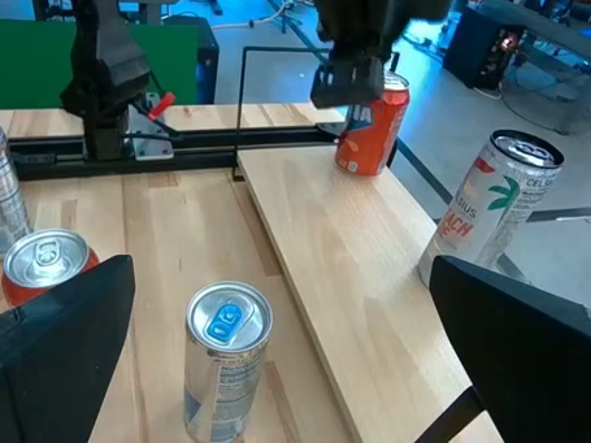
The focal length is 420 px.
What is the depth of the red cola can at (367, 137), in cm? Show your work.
Actual span ~ 12.7 cm
Opposite edges: (355, 173), (390, 72)
Span in pixels = sqrt((390 - 355)**2 + (173 - 72)**2) = 107 px
Depth = focal length * actual span / span in pixels = 420 * 12.7 / 107 = 49.9 cm
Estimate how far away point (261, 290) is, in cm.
44.3
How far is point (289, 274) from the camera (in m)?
0.411
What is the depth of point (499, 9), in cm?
303.0
